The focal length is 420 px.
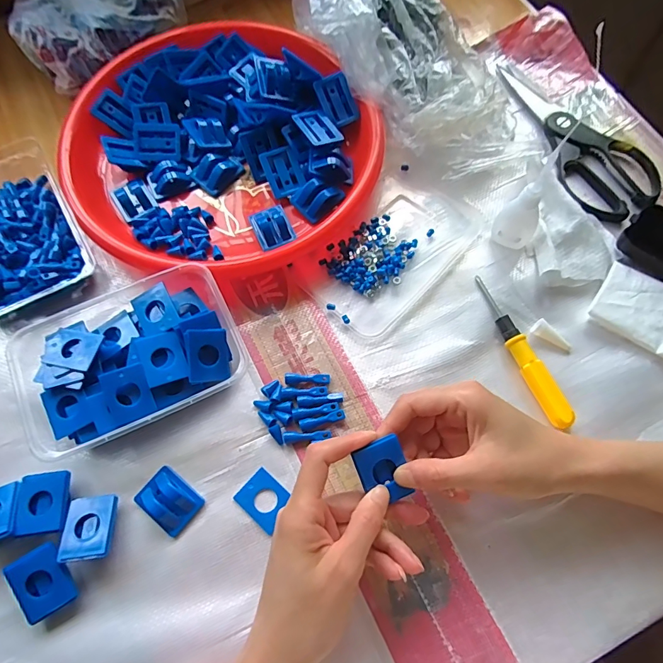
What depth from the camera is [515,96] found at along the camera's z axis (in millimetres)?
474

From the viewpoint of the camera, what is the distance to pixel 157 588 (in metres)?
0.29

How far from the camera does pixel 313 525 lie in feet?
0.82

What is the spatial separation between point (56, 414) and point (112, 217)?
19.0 centimetres

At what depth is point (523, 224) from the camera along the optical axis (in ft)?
1.24

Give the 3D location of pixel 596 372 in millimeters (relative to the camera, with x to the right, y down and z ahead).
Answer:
(225, 36, 352)

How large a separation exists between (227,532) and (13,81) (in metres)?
0.55

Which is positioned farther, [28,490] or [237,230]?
[237,230]

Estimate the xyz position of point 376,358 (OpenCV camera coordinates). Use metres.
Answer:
(0.039, 0.025, 0.363)

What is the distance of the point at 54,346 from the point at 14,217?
151 mm

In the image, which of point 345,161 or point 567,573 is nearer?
point 567,573

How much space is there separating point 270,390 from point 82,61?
1.334ft

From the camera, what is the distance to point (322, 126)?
42.5 cm

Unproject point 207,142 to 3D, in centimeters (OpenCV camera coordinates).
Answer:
(-12.0, -18.1, 42.9)

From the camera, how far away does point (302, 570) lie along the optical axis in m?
0.23

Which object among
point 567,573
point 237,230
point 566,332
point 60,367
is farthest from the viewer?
point 237,230

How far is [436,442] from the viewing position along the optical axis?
0.31 meters

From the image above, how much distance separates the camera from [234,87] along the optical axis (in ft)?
1.49

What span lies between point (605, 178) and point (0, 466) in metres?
0.60

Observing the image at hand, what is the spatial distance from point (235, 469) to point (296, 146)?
305 mm

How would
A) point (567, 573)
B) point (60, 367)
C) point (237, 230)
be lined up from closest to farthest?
point (567, 573) < point (60, 367) < point (237, 230)

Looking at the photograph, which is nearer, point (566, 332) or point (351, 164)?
point (566, 332)

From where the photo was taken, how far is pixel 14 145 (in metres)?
0.47
